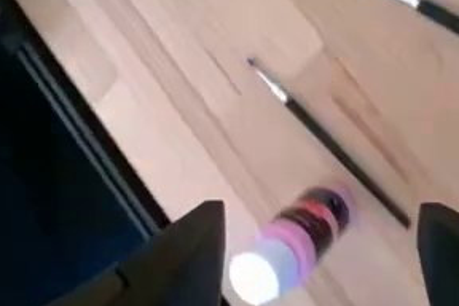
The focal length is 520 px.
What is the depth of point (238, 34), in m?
0.330
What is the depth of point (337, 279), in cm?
34.0
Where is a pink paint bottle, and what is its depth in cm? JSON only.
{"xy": [271, 268], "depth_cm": 23.8}
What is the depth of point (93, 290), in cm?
6.7
